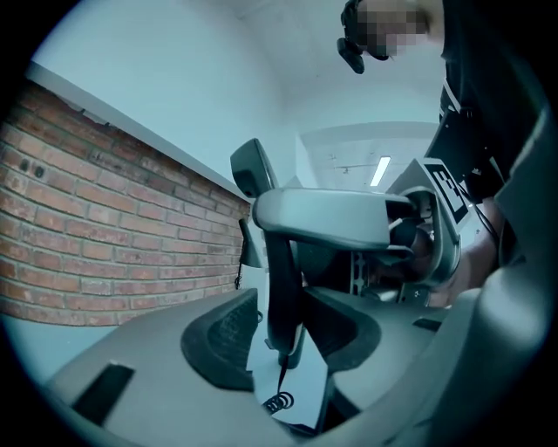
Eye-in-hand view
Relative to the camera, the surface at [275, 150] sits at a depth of 98.4 centimetres.
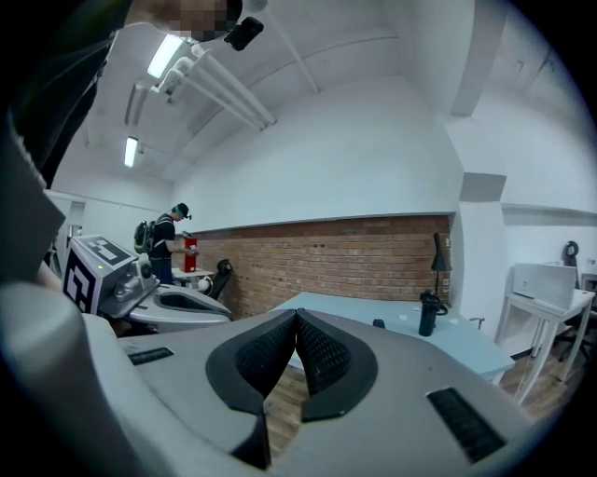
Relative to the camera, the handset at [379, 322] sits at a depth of 57.7 centimetres.
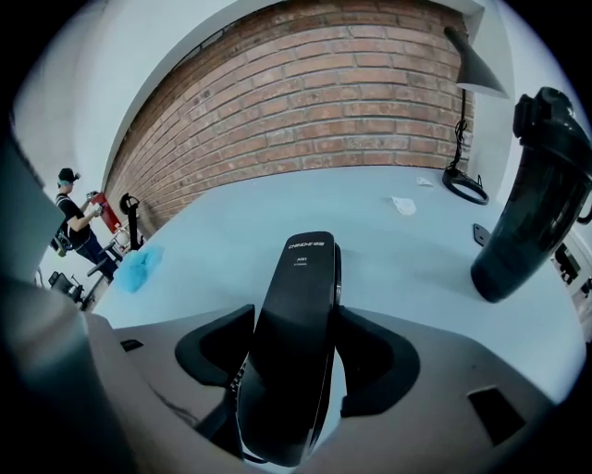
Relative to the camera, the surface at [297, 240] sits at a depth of 13.0 centimetres.
